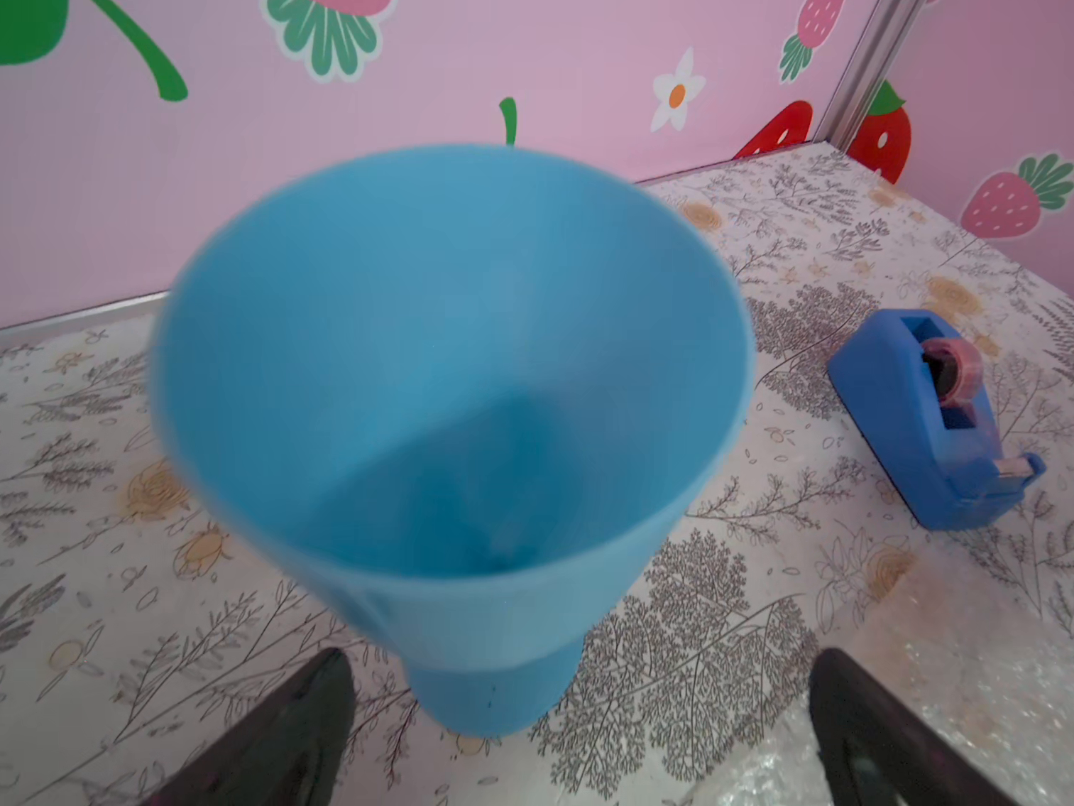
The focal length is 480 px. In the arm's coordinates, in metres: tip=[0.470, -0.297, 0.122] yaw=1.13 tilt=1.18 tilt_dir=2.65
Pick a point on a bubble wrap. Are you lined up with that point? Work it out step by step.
Bubble wrap: pixel (1032, 706)
Going straight down, the gripper lands at: (556, 737)
Offset right in the image ≈ 0.203 m
Offset up in the image ≈ 0.013 m
Image right, in the arm's axes = (cos(yaw), sin(yaw)) = (cos(1.13), sin(1.13)) = (0.427, 0.904)
Image up, in the arm's axes = (-sin(yaw), cos(yaw)) = (-0.904, 0.427)
Move = offset right × image right + offset up × image up = 0.203 × (0.427, 0.904) + 0.013 × (-0.904, 0.427) = (0.075, 0.189) m
Goal = tip + move = (0.470, -0.297) + (0.075, 0.189) = (0.545, -0.108) m
Distance to move = √(0.075² + 0.189²) = 0.203 m
Lined up (within 0.02 m)? 0.203 ≥ 0.02, so no
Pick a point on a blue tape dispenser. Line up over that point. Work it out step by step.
Blue tape dispenser: pixel (904, 372)
Going straight down, the gripper lands at: (556, 737)
Offset right in the image ≈ 0.172 m
Offset up in the image ≈ 0.145 m
Image right, in the arm's axes = (cos(yaw), sin(yaw)) = (cos(1.13), sin(1.13)) = (0.427, 0.904)
Image up, in the arm's axes = (-sin(yaw), cos(yaw)) = (-0.904, 0.427)
Move = offset right × image right + offset up × image up = 0.172 × (0.427, 0.904) + 0.145 × (-0.904, 0.427) = (-0.058, 0.217) m
Goal = tip + move = (0.470, -0.297) + (-0.058, 0.217) = (0.412, -0.080) m
Distance to move = √((-0.058)² + 0.217²) = 0.225 m
Already lined up (within 0.02 m)? 0.225 ≥ 0.02, so no
